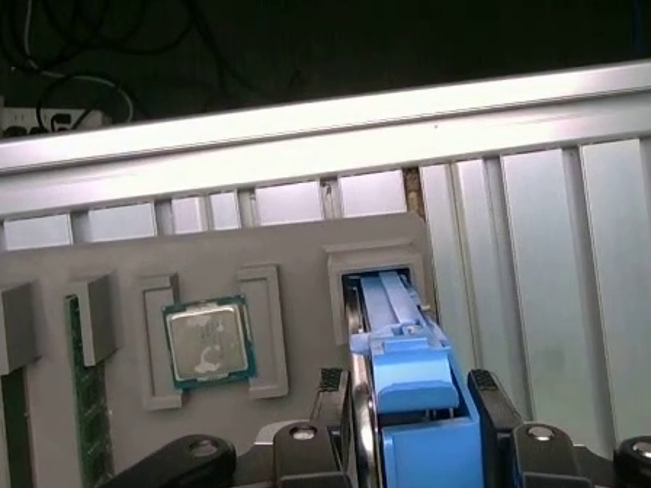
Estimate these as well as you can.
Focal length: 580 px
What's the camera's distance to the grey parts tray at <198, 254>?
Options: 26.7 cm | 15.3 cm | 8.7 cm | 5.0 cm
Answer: 26.7 cm
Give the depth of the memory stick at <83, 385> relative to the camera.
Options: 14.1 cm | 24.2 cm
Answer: 24.2 cm
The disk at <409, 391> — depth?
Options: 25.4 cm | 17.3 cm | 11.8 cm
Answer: 11.8 cm
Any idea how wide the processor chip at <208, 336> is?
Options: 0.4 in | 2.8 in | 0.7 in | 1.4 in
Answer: 1.4 in
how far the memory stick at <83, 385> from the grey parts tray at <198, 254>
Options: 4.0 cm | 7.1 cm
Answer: 7.1 cm
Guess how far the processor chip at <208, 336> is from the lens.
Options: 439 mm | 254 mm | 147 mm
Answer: 254 mm
